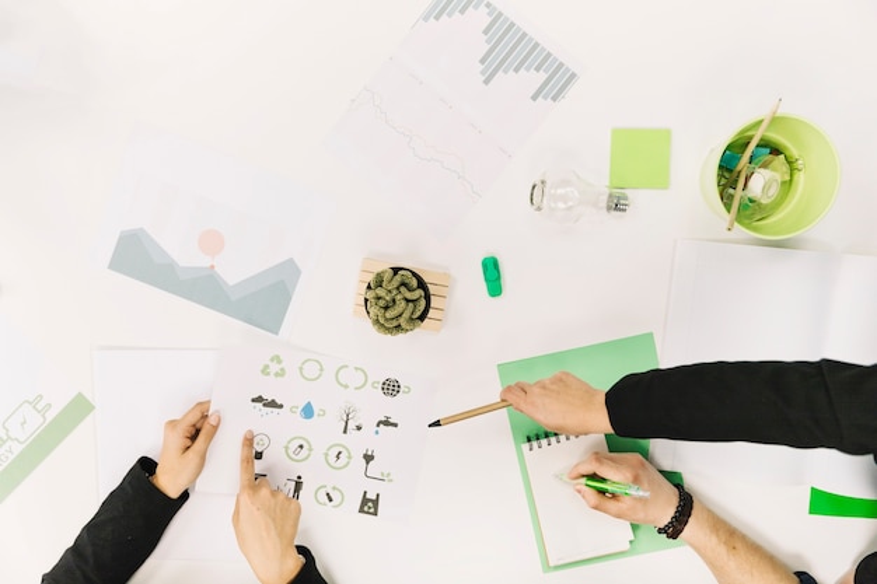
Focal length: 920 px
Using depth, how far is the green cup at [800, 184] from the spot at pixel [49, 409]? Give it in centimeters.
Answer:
96.1
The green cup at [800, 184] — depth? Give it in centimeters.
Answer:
108.0
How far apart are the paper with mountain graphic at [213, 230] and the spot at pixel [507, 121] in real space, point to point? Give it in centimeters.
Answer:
39.1
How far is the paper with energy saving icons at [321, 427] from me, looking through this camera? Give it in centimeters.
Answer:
115.4
